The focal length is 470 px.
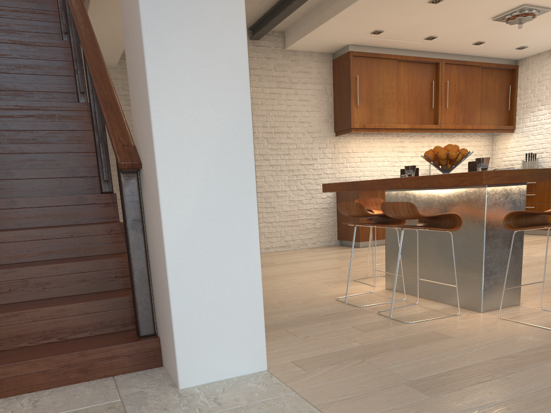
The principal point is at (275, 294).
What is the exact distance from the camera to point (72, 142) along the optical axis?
367cm

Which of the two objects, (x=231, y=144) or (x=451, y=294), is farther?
(x=451, y=294)

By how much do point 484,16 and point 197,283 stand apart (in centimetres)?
566

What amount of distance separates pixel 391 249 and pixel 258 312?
78.7 inches

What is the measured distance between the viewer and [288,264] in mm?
5759

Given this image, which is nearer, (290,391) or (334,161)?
(290,391)

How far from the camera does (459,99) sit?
24.4 ft

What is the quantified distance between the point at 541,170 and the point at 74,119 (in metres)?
3.47

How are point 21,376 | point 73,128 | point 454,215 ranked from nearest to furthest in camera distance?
point 21,376, point 454,215, point 73,128

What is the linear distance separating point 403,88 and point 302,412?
651 centimetres

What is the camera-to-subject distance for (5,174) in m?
3.09

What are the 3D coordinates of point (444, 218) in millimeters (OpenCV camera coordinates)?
(1112, -499, 3084)

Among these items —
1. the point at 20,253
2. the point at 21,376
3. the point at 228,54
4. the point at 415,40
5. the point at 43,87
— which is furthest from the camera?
the point at 415,40

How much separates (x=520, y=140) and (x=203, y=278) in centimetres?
779

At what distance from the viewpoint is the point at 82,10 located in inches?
131

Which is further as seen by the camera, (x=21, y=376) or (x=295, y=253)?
(x=295, y=253)

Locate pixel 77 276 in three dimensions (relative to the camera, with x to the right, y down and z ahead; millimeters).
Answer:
(-1135, -99, 2686)

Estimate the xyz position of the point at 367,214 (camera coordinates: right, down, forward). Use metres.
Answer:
(0.66, -0.57, 3.38)

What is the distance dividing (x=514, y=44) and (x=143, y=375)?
743 cm

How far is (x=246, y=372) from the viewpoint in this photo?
2296 mm

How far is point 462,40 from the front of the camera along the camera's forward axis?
6554mm

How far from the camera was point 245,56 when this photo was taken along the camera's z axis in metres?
2.03

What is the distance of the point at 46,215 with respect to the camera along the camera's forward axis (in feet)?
9.88
